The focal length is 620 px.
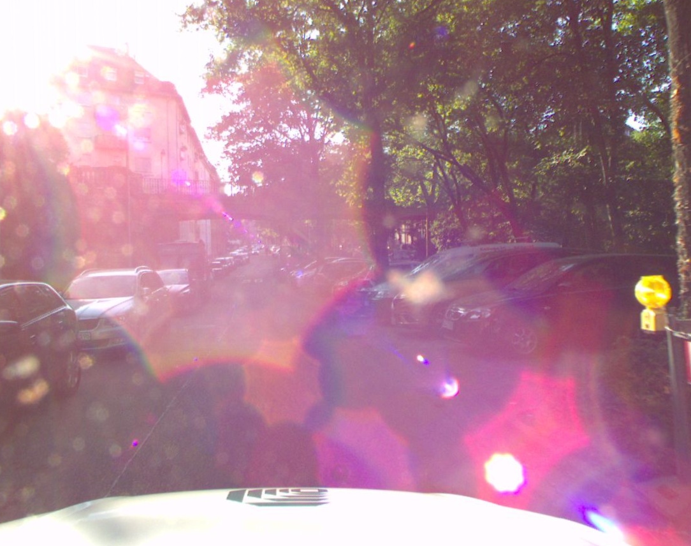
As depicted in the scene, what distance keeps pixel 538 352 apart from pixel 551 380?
4.61 metres

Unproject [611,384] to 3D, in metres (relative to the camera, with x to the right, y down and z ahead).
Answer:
(1.97, 0.83, 5.00)

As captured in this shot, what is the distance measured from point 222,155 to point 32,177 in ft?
35.6

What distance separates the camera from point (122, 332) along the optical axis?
9.74 meters

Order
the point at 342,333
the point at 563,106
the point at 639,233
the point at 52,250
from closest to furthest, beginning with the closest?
the point at 342,333 < the point at 563,106 < the point at 52,250 < the point at 639,233

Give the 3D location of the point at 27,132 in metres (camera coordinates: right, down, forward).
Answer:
(-10.68, -4.62, 19.35)

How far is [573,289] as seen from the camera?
962cm

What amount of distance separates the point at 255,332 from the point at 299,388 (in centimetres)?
606

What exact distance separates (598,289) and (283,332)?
6.29 metres

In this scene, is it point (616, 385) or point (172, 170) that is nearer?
point (616, 385)

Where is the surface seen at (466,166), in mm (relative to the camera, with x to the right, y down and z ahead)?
(5320, -4823, 28931)

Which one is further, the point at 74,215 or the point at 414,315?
the point at 74,215

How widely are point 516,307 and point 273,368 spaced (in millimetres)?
3658

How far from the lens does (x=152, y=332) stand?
11.4 m

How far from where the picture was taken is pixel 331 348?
1083 centimetres

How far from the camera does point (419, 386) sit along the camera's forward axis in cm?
772

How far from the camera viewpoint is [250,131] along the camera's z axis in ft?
93.7

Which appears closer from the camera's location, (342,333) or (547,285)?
(547,285)

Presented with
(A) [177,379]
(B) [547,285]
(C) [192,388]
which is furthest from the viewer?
(B) [547,285]

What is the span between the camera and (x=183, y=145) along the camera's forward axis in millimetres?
68534

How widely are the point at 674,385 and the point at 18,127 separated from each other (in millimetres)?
20599

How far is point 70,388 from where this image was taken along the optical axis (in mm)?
7051

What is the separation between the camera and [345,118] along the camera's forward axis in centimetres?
1720
